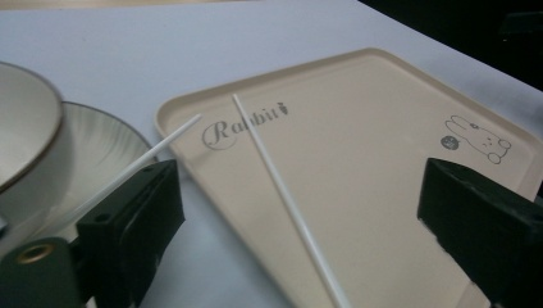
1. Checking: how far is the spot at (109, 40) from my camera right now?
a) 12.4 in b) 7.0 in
a) 12.4 in
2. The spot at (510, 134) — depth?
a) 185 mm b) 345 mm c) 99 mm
b) 345 mm
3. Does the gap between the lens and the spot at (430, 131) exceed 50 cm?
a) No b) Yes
a) No
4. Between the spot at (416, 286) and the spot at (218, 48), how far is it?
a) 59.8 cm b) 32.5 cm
b) 32.5 cm
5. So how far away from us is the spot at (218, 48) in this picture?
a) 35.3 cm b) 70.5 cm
a) 35.3 cm
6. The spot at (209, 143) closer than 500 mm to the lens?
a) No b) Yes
b) Yes
